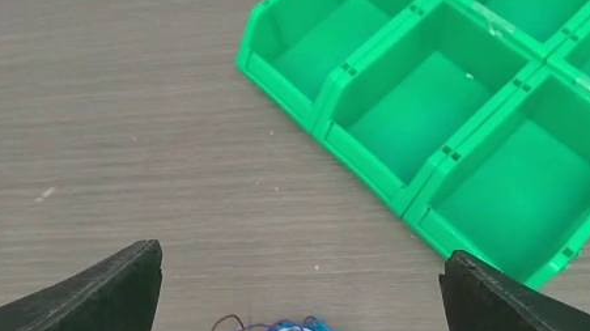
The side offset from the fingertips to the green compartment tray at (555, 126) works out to 23.5 centimetres to the right.
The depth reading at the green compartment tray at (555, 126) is 48.2 centimetres.
